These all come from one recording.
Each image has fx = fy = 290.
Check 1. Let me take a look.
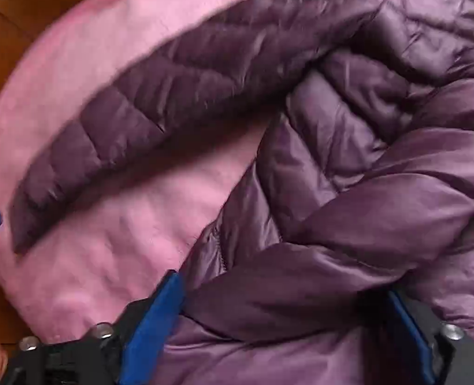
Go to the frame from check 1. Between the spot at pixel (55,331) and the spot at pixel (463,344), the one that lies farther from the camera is the spot at pixel (55,331).
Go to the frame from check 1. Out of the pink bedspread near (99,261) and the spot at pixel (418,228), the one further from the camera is the pink bedspread near (99,261).
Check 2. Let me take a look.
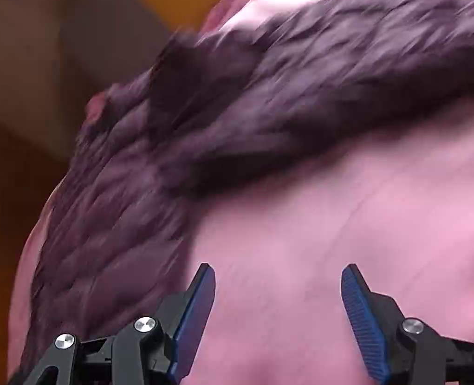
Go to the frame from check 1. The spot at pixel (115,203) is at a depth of 251 mm.
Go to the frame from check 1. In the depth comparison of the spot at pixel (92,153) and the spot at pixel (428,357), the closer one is the spot at pixel (428,357).
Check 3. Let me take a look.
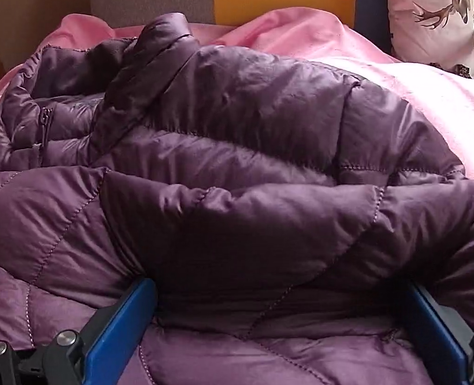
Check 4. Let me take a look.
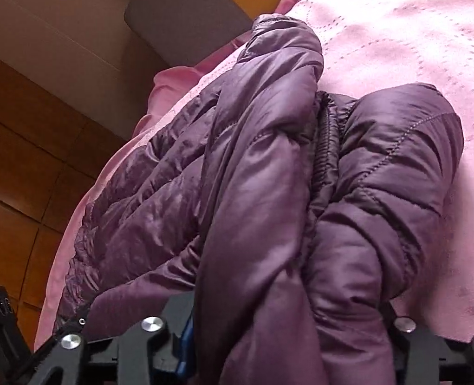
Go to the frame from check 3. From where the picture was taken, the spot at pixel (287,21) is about 592 mm away.
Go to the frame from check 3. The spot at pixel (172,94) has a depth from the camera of 110 mm.
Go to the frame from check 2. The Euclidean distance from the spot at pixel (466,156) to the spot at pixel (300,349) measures 142 mm.
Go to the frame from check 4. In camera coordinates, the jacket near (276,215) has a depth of 84 mm.
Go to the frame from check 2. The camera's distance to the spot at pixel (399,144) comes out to 151 mm.
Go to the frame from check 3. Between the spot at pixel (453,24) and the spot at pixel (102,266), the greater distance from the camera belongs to the spot at pixel (453,24).
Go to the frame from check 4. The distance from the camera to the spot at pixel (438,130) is 88 mm.
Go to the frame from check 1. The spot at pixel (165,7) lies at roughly 351 mm from the camera.
